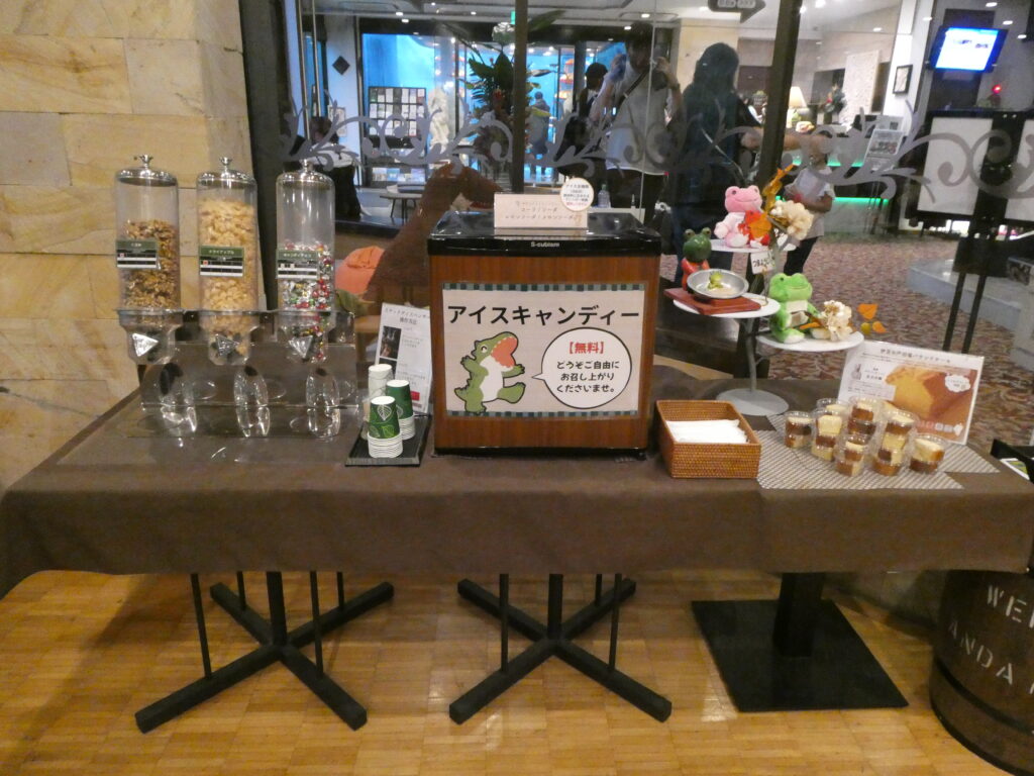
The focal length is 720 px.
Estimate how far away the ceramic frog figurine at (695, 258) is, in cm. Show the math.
Edges: (692, 230), (684, 288)
True size: about 14.6 cm
Size in pixels = sqrt((692 - 684)^2 + (288 - 230)^2) = 59 px
Depth = focal length * true size / size in pixels = 720 * 14.6 / 59 = 178.2 cm
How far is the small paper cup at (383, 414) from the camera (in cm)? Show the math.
Edges: (383, 395), (383, 439)
True size: about 9.6 cm
Size in pixels = 439 - 395 = 44 px
Depth = focal length * true size / size in pixels = 720 * 9.6 / 44 = 157.1 cm
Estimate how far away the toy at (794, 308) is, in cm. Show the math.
Edges: (791, 275), (791, 342)
True size: about 16.5 cm
Size in pixels = 342 - 275 = 67 px
Depth = focal length * true size / size in pixels = 720 * 16.5 / 67 = 177.3 cm
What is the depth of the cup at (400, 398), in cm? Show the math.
Edges: (395, 379), (402, 419)
True size: about 9.4 cm
Size in pixels = sqrt((402 - 395)^2 + (419 - 379)^2) = 41 px
Depth = focal length * true size / size in pixels = 720 * 9.4 / 41 = 165.1 cm
